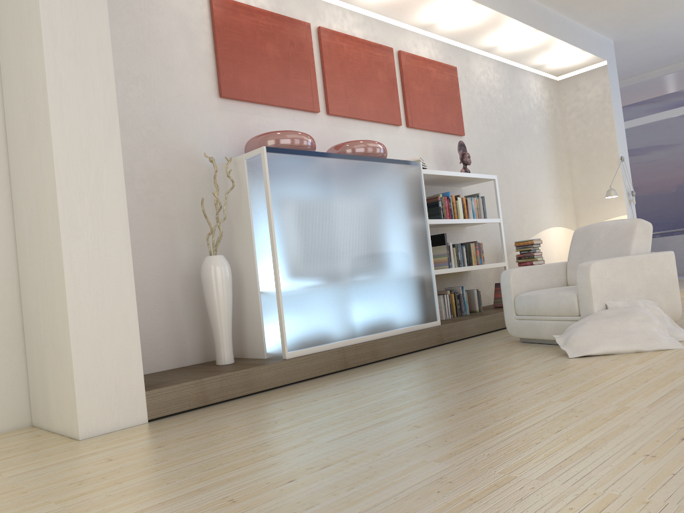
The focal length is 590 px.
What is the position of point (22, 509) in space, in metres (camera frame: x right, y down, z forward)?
(-1.05, 0.83, 1.94)

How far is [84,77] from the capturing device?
121 inches

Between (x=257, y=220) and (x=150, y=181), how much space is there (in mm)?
786

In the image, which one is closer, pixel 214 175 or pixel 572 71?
pixel 214 175

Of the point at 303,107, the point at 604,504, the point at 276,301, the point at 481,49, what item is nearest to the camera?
the point at 604,504

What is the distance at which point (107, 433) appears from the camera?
2949 mm

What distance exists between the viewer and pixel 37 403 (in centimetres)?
329

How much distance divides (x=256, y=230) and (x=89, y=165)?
123 centimetres

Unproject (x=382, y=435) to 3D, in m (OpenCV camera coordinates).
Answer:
(0.16, 0.71, 2.35)

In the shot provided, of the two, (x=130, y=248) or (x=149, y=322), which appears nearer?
(x=130, y=248)

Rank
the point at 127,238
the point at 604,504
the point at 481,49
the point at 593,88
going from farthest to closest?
the point at 593,88
the point at 481,49
the point at 127,238
the point at 604,504

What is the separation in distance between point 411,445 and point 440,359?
207cm

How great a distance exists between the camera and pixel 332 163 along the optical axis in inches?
169

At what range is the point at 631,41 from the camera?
850 cm

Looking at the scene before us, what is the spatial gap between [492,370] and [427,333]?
4.26 feet

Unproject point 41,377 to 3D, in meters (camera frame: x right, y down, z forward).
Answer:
(-1.64, 0.66, 3.22)

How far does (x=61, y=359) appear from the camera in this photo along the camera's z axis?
2981 mm

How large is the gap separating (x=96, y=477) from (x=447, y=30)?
19.1 feet

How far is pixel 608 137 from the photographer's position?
8.19 metres

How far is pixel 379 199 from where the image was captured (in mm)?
4614

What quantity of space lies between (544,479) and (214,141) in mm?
3468

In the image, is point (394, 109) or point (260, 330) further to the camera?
point (394, 109)

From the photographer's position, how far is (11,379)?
10.9 feet
